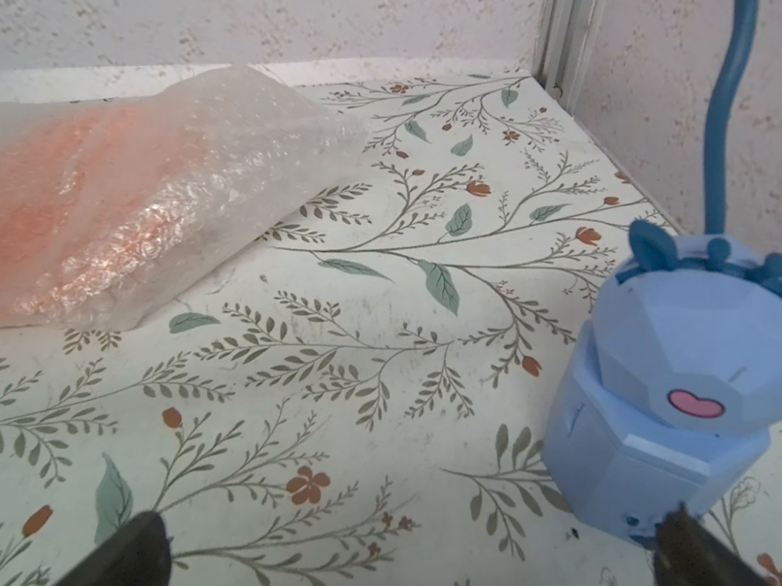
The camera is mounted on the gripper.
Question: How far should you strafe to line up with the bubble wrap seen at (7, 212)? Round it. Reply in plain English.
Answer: 20 centimeters left.

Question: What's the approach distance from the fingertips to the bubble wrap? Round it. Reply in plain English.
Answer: The bubble wrap: 16 centimeters.

